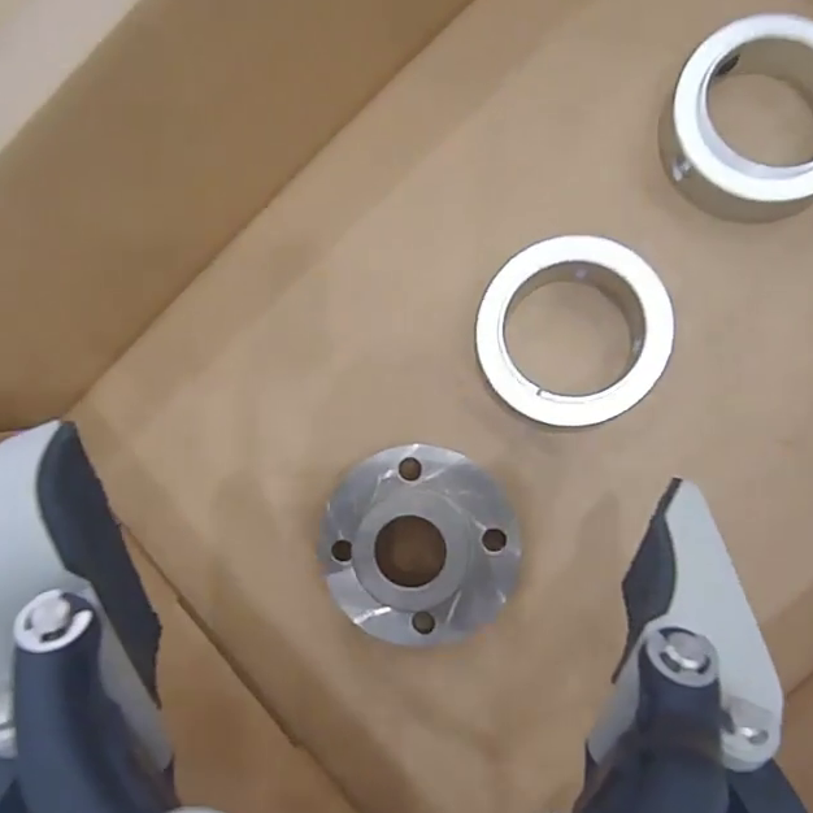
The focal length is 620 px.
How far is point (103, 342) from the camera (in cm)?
19.5
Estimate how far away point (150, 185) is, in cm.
16.8
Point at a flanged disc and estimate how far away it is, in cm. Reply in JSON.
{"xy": [416, 556], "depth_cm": 17.5}
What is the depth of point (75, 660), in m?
0.077
